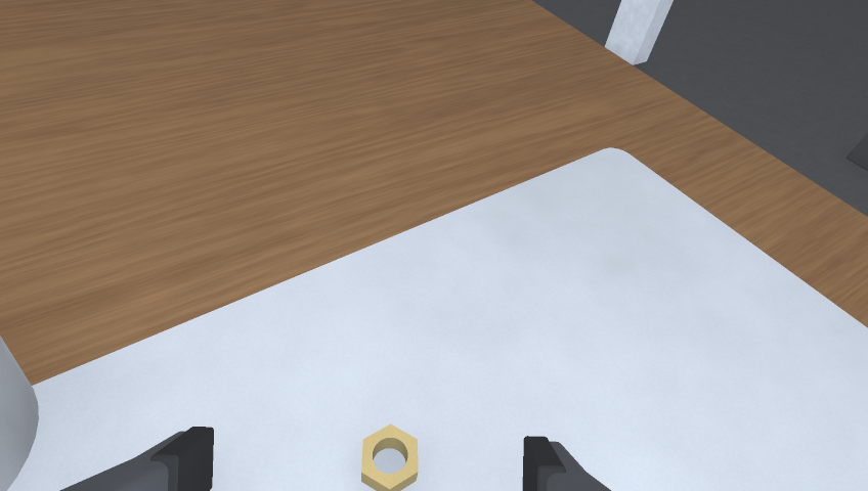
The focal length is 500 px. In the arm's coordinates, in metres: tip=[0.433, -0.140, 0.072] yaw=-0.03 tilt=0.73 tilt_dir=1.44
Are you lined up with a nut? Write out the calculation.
Nut: pixel (393, 442)
Going straight down, the gripper lands at: (368, 465)
Gap right in the image ≈ 0.007 m
Gap up in the image ≈ 0.008 m
Image right, in the arm's axes = (cos(yaw), sin(yaw)) = (cos(-0.03), sin(-0.03)) = (1.000, -0.030)
Image up, in the arm's axes = (-sin(yaw), cos(yaw)) = (0.030, 1.000)
Move = gap right × image right + gap up × image up = 0.007 × (1.000, -0.030) + 0.008 × (0.030, 1.000) = (0.007, 0.008) m
Target = tip + move = (0.433, -0.140) + (0.007, 0.008) = (0.440, -0.132) m
Distance to move = √(0.007² + 0.008²) = 0.011 m
Lined up (within 0.02 m)? 0.011 < 0.02, so yes
